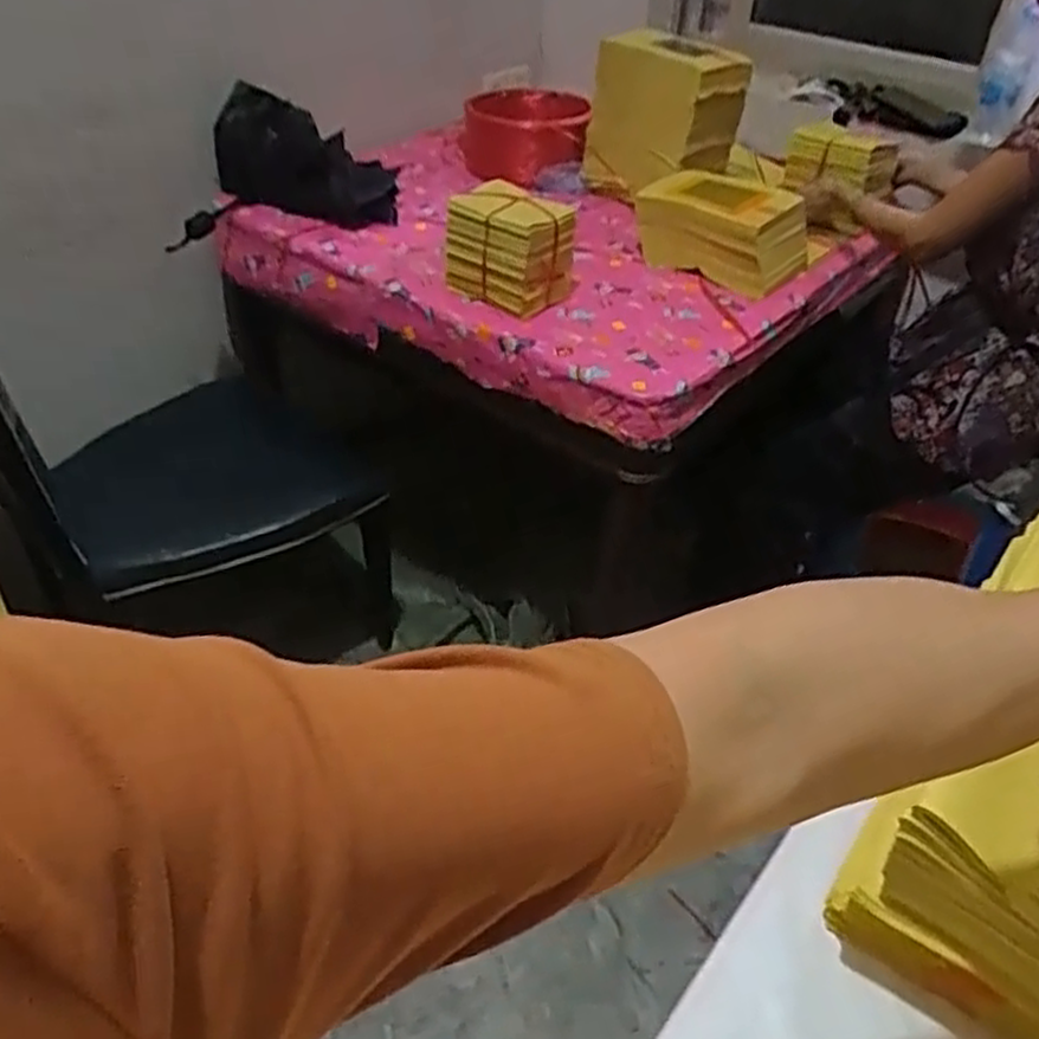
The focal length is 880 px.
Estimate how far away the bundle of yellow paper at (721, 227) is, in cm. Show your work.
Endpoints: (634, 213), (807, 252)
Real size ~ 29.7 cm
Size in pixels = sqrt((807 - 634)**2 + (252 - 213)**2) = 177 px
Depth = focal length * real size / size in pixels = 880 * 29.7 / 177 = 147.7 cm
